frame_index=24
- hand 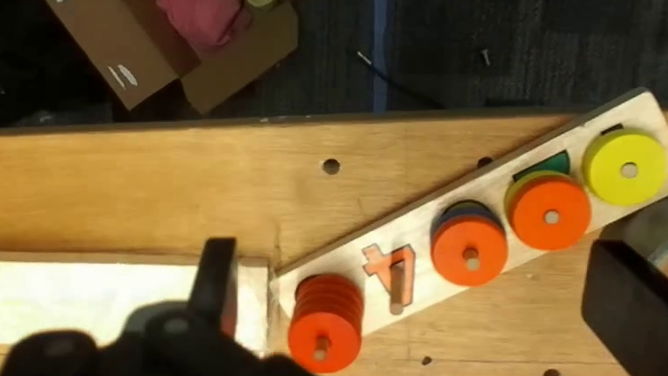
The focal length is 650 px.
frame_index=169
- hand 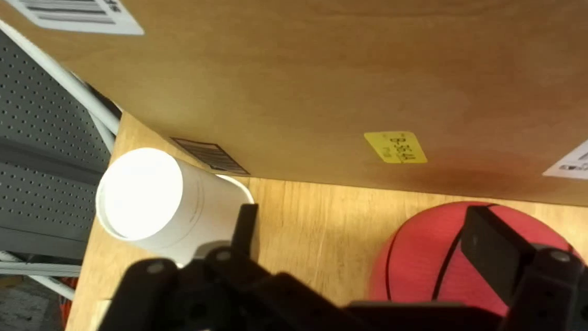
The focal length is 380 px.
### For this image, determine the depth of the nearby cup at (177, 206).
22.7 cm

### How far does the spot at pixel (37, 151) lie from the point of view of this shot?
77.0 cm

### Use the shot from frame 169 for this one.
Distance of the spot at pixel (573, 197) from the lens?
25.4 cm

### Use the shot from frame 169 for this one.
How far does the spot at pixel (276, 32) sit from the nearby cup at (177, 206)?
13.7 cm

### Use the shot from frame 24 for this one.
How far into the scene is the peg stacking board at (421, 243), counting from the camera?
34.6 cm

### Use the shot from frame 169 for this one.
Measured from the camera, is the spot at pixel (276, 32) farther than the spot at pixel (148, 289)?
Yes

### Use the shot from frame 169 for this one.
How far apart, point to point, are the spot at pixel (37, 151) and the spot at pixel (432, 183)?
79.5 cm

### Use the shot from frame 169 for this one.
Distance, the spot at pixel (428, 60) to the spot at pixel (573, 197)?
19.6 cm

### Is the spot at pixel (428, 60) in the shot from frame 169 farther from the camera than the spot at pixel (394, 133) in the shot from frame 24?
No

